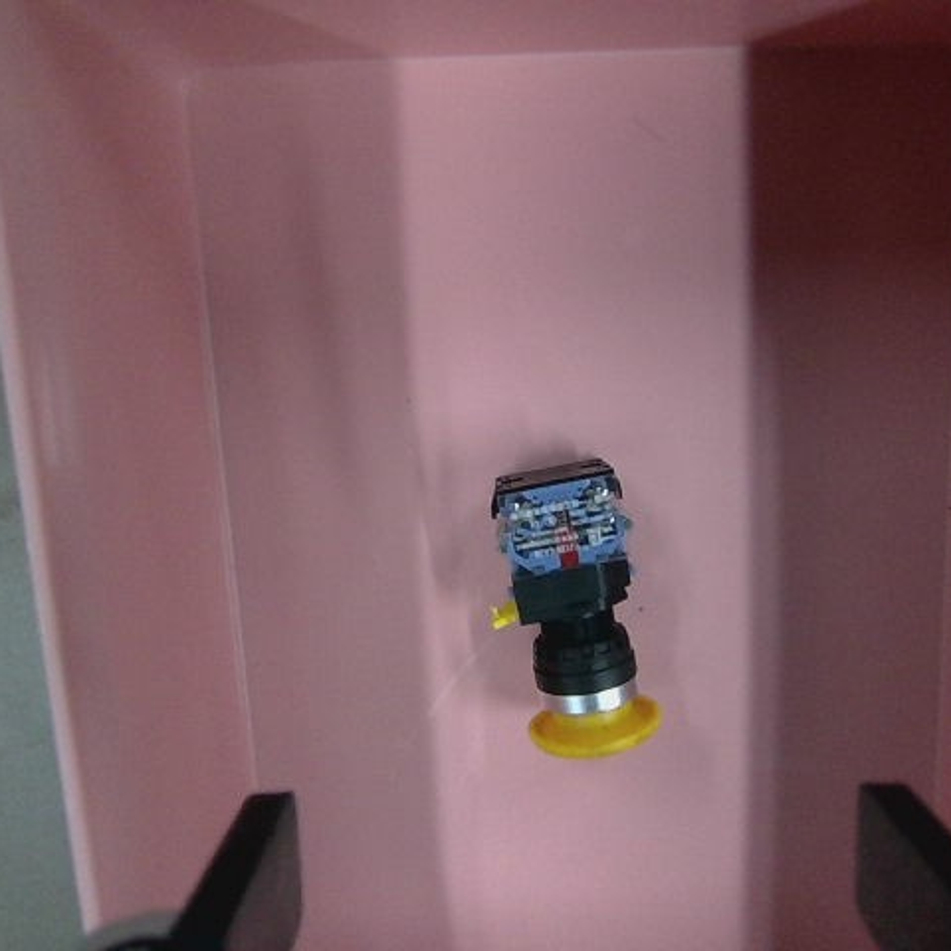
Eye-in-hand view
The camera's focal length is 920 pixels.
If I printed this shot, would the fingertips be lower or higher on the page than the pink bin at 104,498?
The fingertips are lower in the shot.
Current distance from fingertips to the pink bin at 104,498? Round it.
12 centimetres from the fingertips.
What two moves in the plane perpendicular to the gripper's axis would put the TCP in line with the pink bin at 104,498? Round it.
Go 10 centimetres left and 5 centimetres up.
